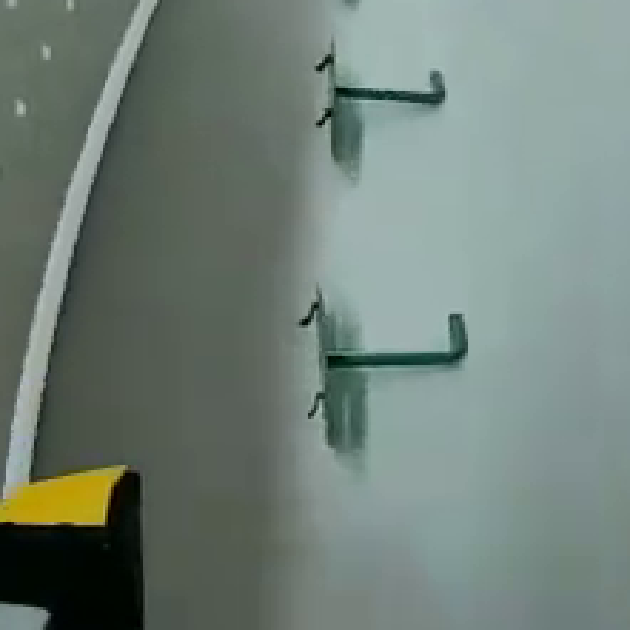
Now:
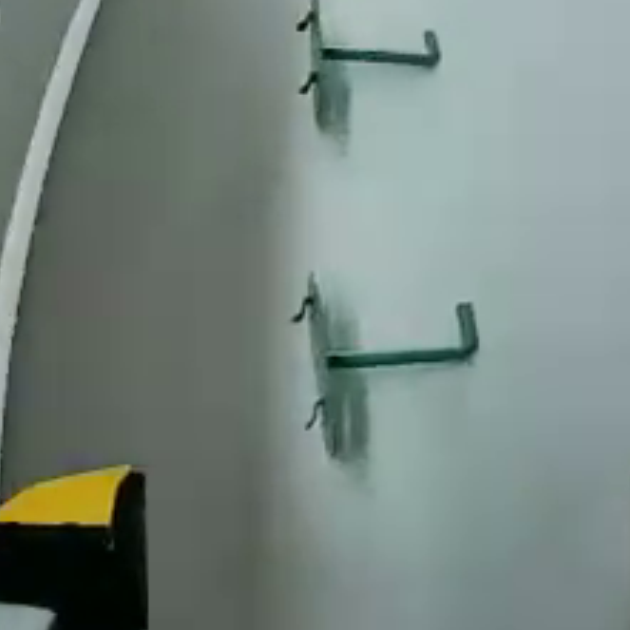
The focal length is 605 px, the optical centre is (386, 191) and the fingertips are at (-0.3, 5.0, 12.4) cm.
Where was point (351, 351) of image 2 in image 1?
[353, 352]
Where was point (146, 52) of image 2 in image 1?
[182, 88]
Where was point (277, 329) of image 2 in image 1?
[288, 334]
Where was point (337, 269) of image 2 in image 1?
[344, 281]
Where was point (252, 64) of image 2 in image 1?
[275, 96]
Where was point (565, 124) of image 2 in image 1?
[559, 153]
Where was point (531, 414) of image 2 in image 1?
[516, 415]
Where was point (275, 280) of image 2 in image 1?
[288, 291]
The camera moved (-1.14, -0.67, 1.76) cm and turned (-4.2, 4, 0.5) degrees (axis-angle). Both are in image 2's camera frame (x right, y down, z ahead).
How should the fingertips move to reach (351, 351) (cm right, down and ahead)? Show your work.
In image 1: (353, 352)
Lens distortion: small
With the camera's turn undone = (353, 352) rotated by (4.2, -4, -0.5) degrees = (312, 307)
Shift in y = 307 - 351 = -44 px
Pixels from centre = 307 - 191 = 116 px
Depth = (focal length · move down - pixels from centre · move ahead) / shift = (605 · (-0.67) - 116 · 1.76) / (-44) = (-405.35 - 204.16) / (-44) = -609.51 / (-44) = 13.9 cm
Right of the camera ≈ -0.8 cm
Down from the camera ≈ 3.8 cm
Offset = (right, down, depth) - fingertips = (-0.8, 3.8, 13.9) - (-0.3, 5.0, 12.4) = (-0.5, -1.2, 1.5) cm
If I closed now, would that point be between the fingertips? maybe
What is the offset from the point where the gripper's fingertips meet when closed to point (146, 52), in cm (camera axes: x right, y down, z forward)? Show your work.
In image 1: (182, 88)
Lens distortion: too large to triangulate
Depth by eye ≈ 20.5 cm
Right of the camera ≈ -8.8 cm
Down from the camera ≈ -5.1 cm
Offset = (right, down, depth) - fingertips = (-8.8, -5.1, 20.5) - (-0.3, 5.0, 12.4) = (-8.5, -10.1, 8.1) cm
If I closed now, would that point be between the fingertips? no
